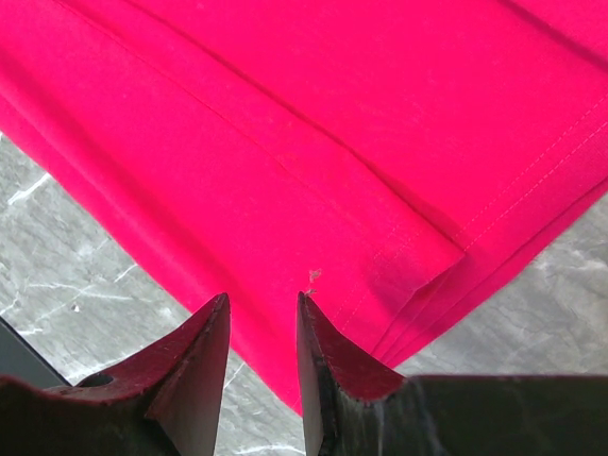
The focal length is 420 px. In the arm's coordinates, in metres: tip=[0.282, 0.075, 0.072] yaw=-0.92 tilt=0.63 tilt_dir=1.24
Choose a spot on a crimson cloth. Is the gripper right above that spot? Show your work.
Crimson cloth: at (389, 153)
Spot straight below the gripper: (311, 251)
Gap right in the image ≈ 0.032 m
Gap up in the image ≈ 0.046 m
Image right, in the arm's axes = (cos(yaw), sin(yaw)) = (cos(-0.92), sin(-0.92)) = (0.606, -0.796)
Image up, in the arm's axes = (-sin(yaw), cos(yaw)) = (0.796, 0.606)
Move = gap right · image right + gap up · image up = 0.032 · (0.606, -0.796) + 0.046 · (0.796, 0.606) = (0.056, 0.002) m
Target = tip + move = (0.282, 0.075) + (0.056, 0.002) = (0.338, 0.077) m
Length of the move = √(0.056² + 0.002²) = 0.056 m
Lined up (within 0.02 m)? 0.056 ≥ 0.02, so no
